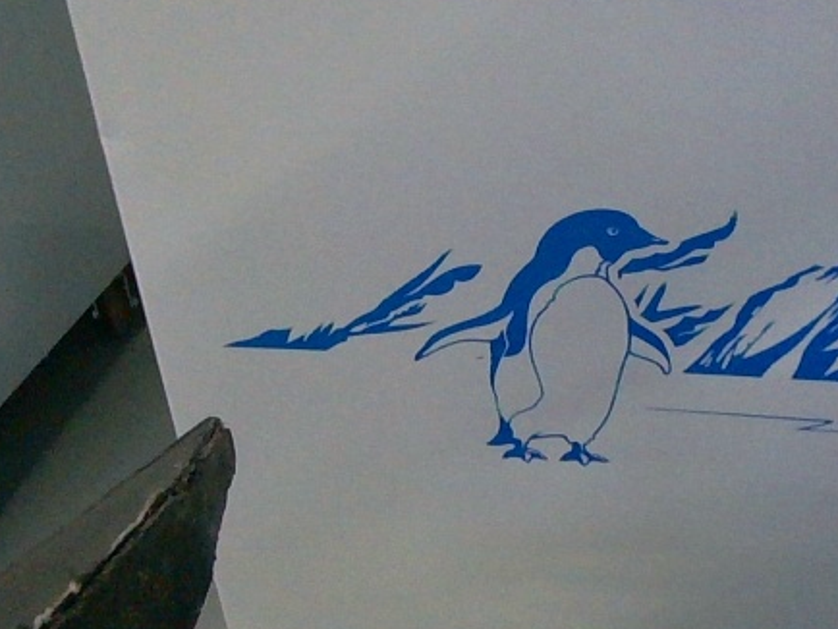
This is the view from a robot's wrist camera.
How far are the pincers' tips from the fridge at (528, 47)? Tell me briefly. The separation between the fingertips and the fridge at (528, 47) measures 17 centimetres.
